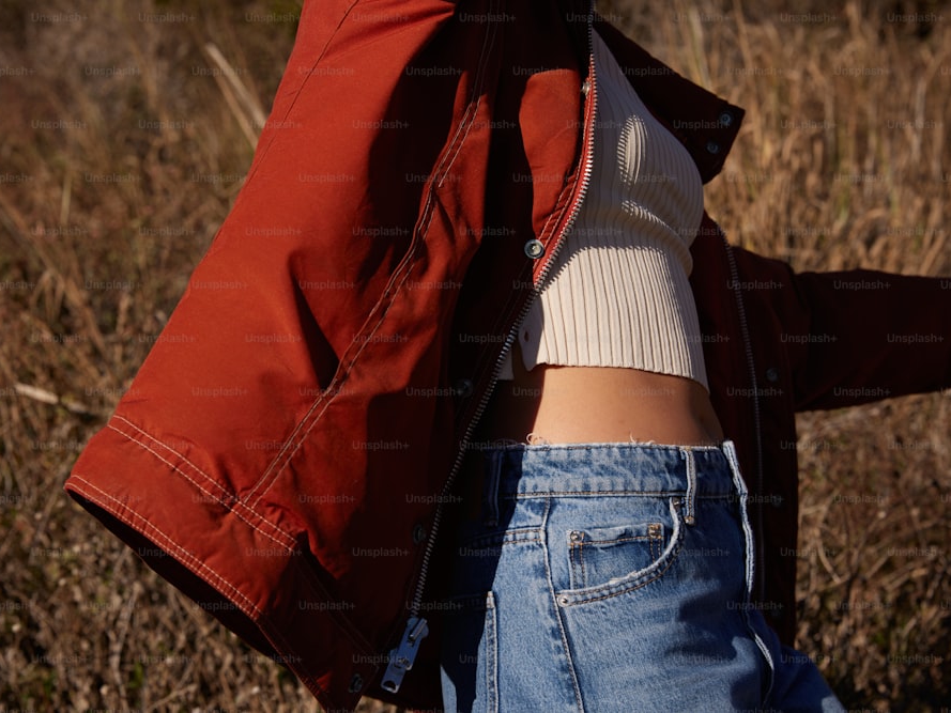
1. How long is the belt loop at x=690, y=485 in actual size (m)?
0.07m or so.
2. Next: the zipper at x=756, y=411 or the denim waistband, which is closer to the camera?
The denim waistband is the nearer one.
